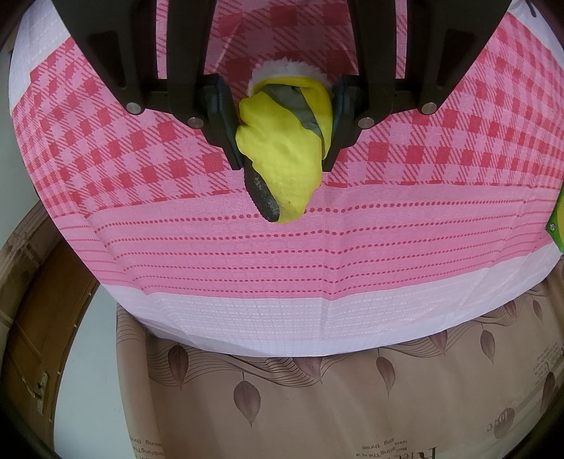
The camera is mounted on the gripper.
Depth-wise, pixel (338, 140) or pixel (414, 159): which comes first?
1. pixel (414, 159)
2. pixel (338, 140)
2.

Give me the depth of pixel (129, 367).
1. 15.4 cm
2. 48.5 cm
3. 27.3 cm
3.

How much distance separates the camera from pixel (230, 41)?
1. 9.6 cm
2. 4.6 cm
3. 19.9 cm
1.

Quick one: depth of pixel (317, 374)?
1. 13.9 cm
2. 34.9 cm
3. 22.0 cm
2.

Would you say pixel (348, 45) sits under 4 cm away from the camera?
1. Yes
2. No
2.

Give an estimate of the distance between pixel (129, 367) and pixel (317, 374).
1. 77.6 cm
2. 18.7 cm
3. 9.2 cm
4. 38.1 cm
4.

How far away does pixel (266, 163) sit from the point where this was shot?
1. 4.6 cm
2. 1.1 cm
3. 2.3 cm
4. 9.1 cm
4.

